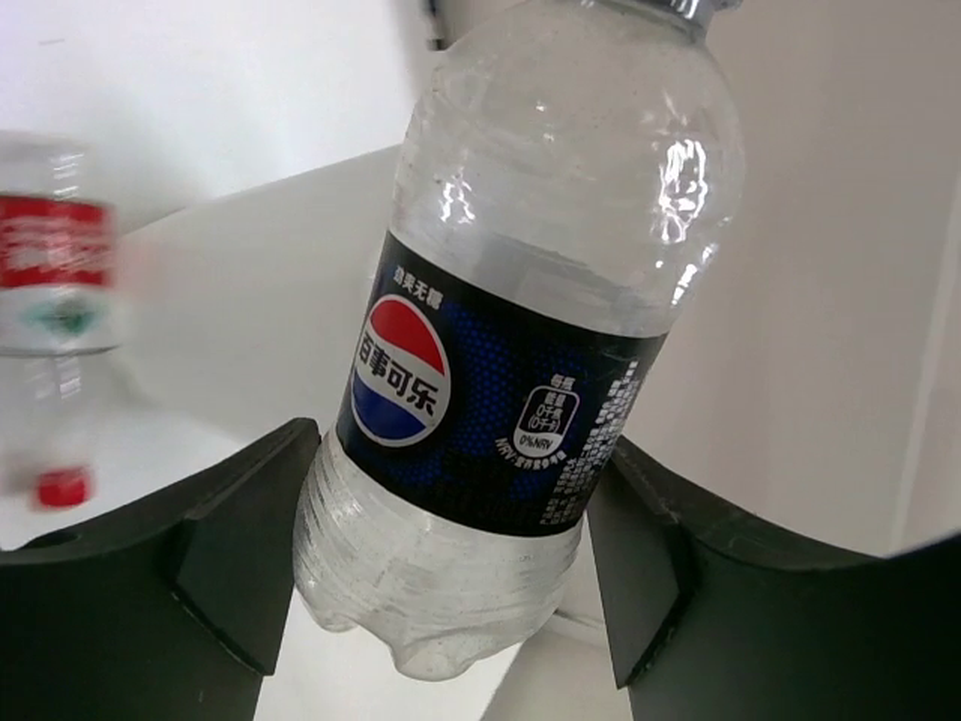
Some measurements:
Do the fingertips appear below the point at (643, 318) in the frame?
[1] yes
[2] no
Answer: [1]
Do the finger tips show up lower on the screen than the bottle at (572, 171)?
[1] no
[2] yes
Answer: [2]
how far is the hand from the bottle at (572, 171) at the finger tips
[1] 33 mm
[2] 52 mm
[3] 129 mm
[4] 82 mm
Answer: [4]
